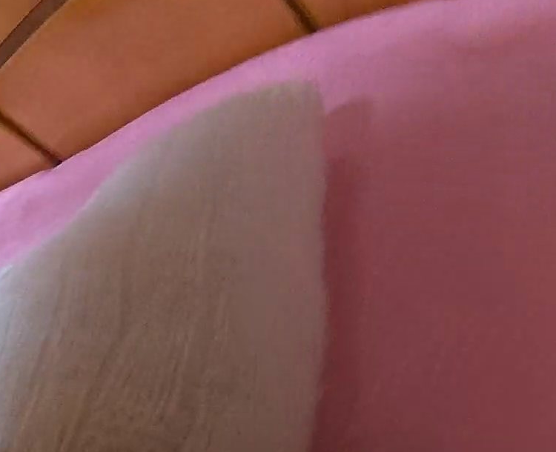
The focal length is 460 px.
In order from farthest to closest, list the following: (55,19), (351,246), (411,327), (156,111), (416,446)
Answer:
(156,111), (55,19), (351,246), (411,327), (416,446)

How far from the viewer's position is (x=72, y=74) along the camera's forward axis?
452mm

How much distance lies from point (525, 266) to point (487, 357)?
1.64 inches

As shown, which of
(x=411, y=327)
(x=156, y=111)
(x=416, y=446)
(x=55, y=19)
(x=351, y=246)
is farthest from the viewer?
(x=156, y=111)

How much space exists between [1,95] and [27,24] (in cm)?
12.1

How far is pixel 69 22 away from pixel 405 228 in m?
0.385

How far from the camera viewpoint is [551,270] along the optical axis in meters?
0.155

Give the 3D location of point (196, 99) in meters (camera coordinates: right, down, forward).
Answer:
(-0.073, -0.124, 0.429)

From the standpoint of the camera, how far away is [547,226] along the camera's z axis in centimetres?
16.8

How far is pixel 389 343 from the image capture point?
0.163 m

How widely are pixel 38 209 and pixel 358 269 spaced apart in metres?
0.433

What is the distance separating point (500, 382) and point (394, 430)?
4.0cm

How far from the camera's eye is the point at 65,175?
0.512 m

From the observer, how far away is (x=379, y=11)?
1.180 feet

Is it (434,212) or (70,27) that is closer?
(434,212)

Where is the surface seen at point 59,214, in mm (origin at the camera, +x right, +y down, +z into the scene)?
(-225, -19, 444)

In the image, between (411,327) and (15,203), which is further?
(15,203)

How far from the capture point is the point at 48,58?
1.421 feet

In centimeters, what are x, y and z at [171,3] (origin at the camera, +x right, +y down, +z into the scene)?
(-8.3, -21.1, 38.3)

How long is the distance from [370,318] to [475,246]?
0.175 feet

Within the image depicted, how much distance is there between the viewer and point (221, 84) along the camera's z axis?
16.28 inches

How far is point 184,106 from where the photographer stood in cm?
43.8

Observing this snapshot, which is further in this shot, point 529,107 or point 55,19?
point 55,19
